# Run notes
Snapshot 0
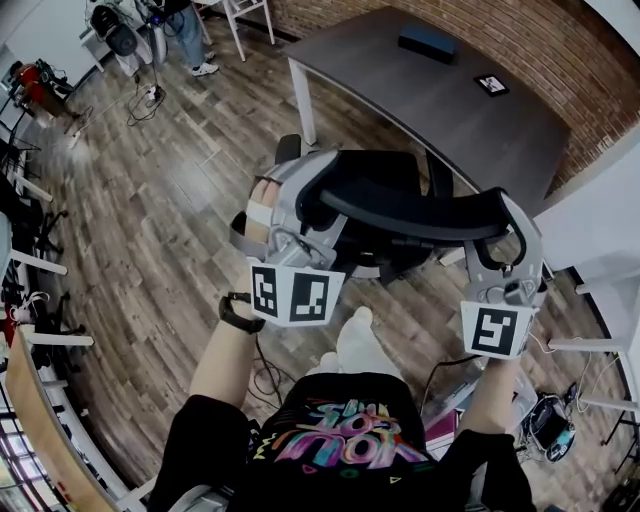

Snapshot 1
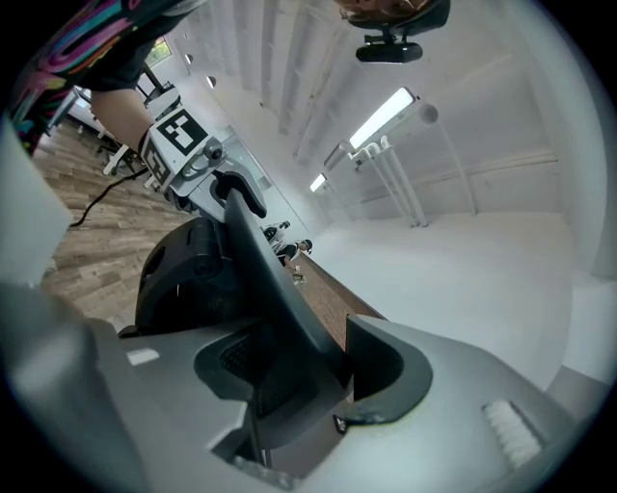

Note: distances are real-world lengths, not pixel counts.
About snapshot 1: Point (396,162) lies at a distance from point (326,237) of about 311 cm.
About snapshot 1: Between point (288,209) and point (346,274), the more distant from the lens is point (288,209).
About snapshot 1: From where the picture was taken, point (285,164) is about 484 cm away.
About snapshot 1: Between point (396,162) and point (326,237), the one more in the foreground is point (396,162).
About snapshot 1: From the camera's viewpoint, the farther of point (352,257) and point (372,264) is point (352,257).
